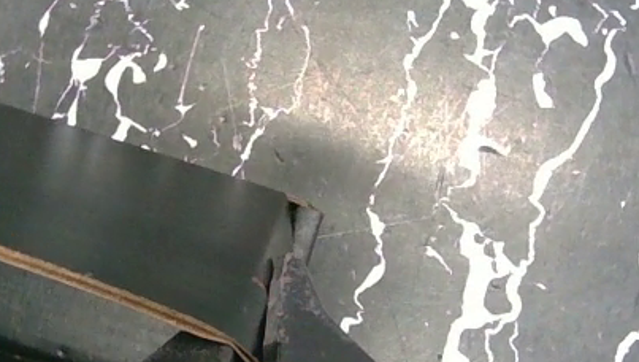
I'd like the distance from the camera to the spot at pixel (367, 245). In millimetres, please. Answer in JSON. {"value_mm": 225}
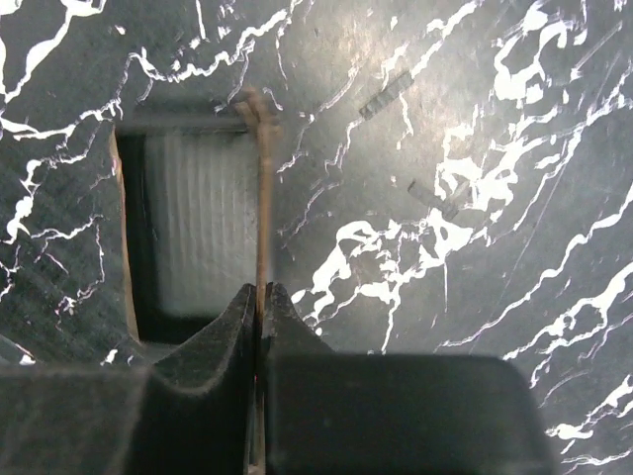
I'd like the distance from the camera to the spot at pixel (487, 98). In millimetres, please. Answer in JSON. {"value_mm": 223}
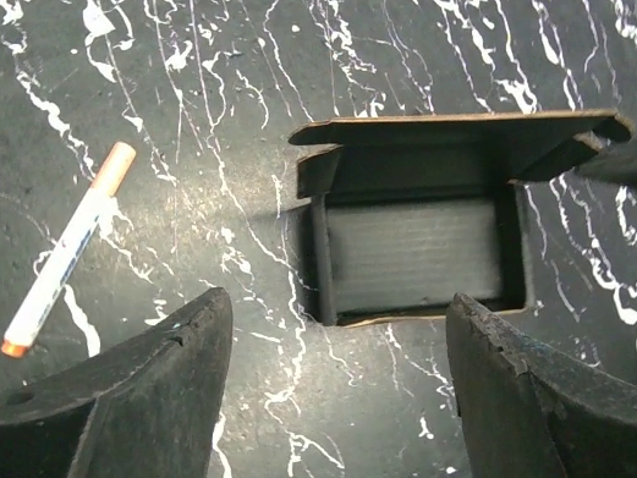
I'd like the distance from the camera to the spot at pixel (400, 158). In millimetres, please. Answer in JSON. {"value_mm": 272}
